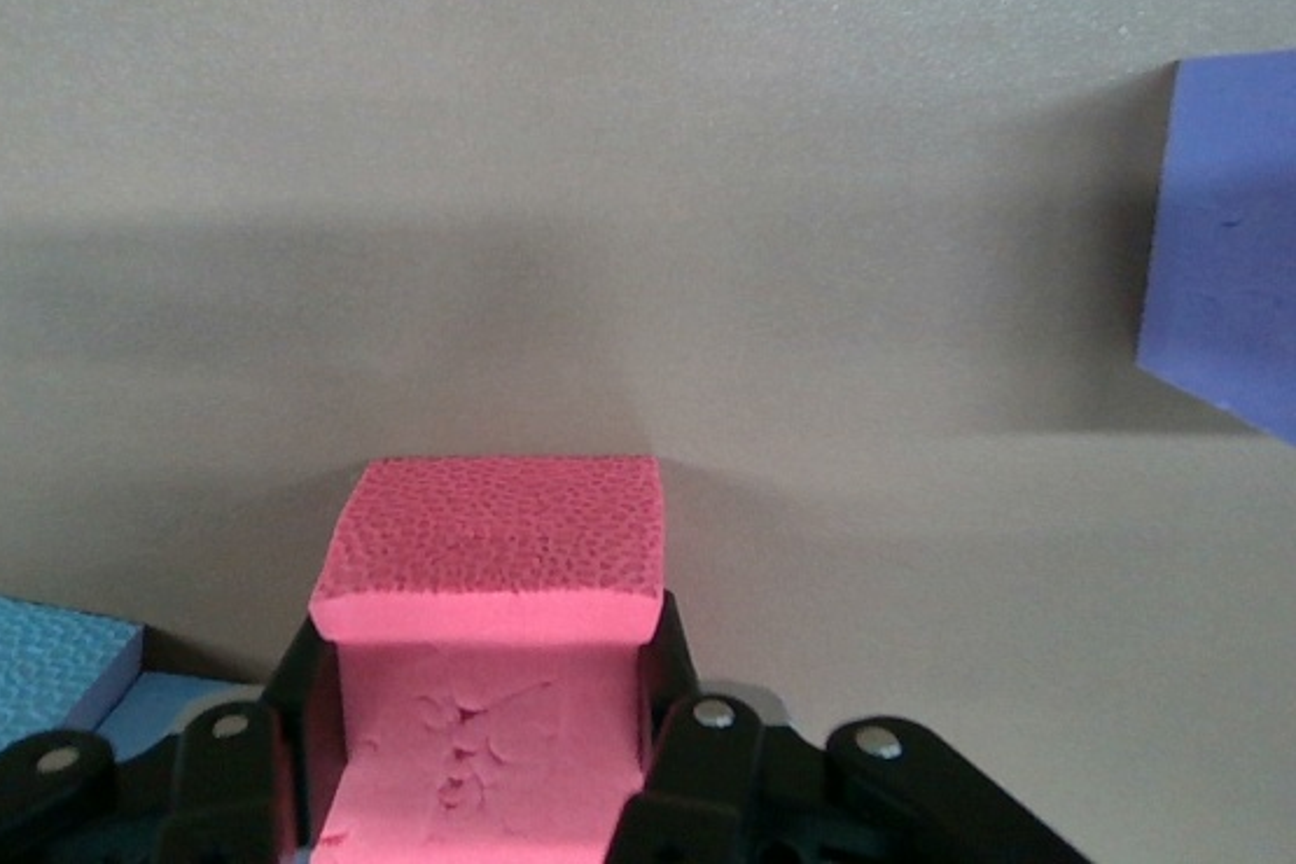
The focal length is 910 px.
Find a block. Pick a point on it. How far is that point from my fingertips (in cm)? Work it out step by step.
Where the fingertips would meet: at (494, 636), depth: about 16.4 cm
Block: at (1220, 293), depth: about 15.2 cm
Ahead = object depth - fingertip depth = 15.2 - 16.4 = -1.2 cm
Right of the fingertips: about 12.4 cm
Down from the fingertips: about -6.2 cm
Distance = sqrt(ahead^2 + right^2 + down^2) = sqrt((-1.2)^2 + 12.4^2 + (-6.2)^2) = 13.9 cm
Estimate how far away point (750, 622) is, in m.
0.196
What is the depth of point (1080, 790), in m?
0.200
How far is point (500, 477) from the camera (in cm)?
17.9
